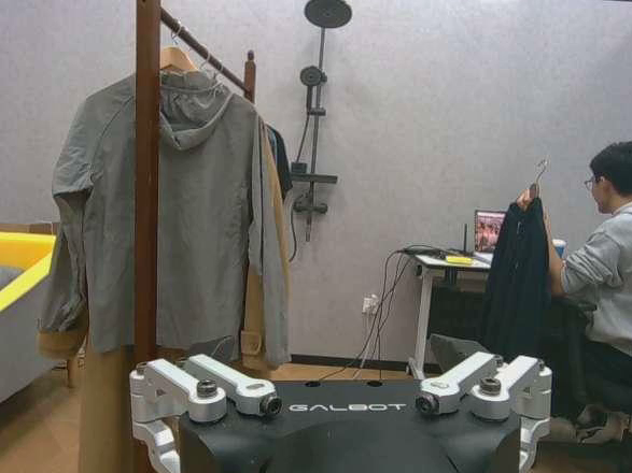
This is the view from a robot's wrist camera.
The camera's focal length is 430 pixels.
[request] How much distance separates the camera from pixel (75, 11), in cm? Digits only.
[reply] 237.1
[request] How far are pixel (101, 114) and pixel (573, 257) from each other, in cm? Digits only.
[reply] 153.9
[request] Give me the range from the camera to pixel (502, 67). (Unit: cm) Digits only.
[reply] 235.7
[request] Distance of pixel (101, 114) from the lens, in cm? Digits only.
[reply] 100.9
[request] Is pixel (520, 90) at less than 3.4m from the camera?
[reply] yep
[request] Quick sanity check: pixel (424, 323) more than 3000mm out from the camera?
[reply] nope
